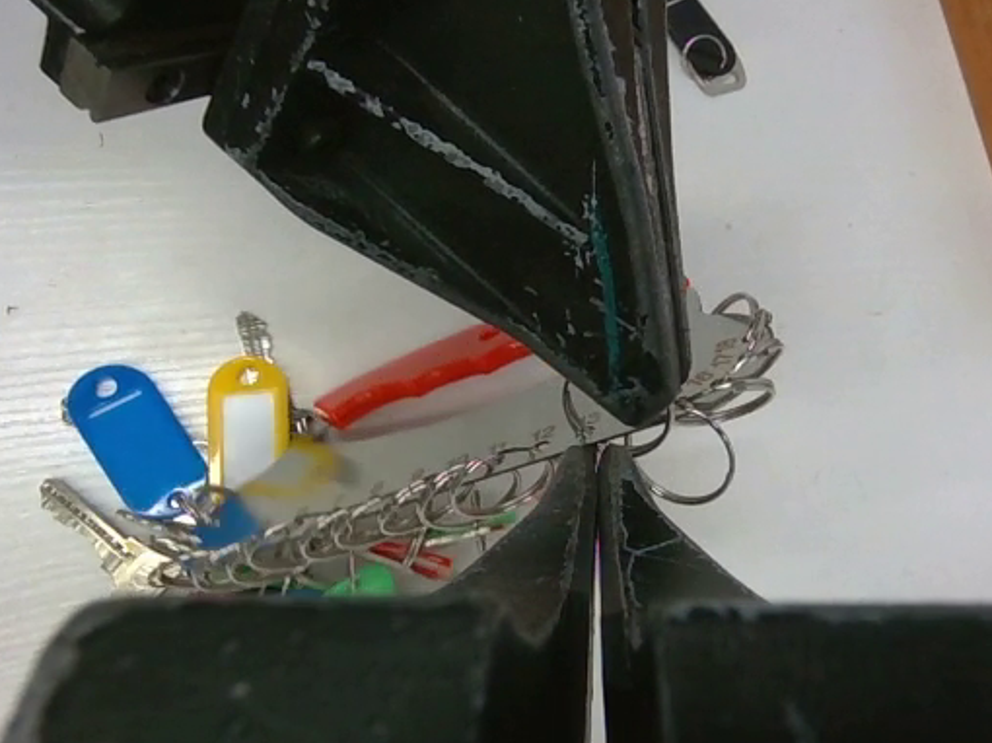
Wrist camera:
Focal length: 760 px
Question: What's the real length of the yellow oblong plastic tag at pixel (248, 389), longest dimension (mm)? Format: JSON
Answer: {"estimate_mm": 37}

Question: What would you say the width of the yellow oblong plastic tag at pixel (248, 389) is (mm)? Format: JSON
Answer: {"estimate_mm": 22}

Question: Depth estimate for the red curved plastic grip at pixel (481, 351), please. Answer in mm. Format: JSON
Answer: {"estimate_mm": 240}

